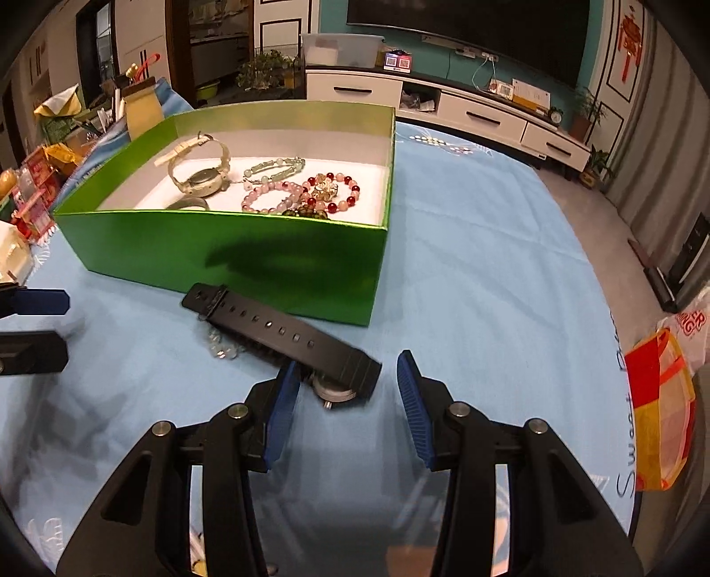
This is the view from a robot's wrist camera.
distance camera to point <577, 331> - 6.5 inches
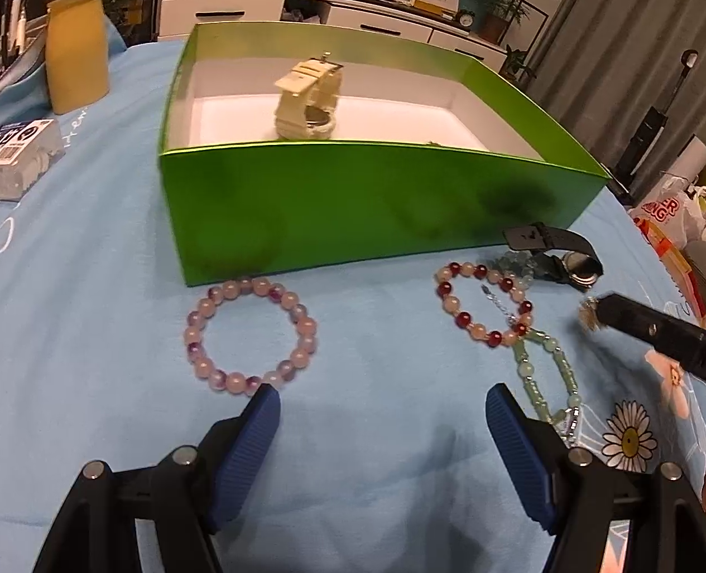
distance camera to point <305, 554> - 3.7 inches
